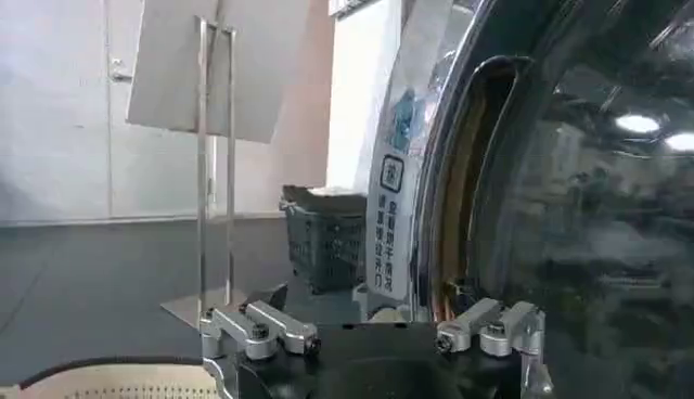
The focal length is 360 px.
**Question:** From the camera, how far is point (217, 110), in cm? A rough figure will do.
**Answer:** 136 centimeters.

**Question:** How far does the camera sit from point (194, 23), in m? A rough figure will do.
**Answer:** 1.19 meters.

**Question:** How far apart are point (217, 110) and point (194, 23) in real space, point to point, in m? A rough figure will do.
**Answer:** 0.30 meters.

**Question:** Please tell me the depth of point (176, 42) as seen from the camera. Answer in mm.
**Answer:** 1170 millimeters.

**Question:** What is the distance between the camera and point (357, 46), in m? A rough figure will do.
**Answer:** 1.97 meters.

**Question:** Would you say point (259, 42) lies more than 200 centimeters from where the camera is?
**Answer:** No.

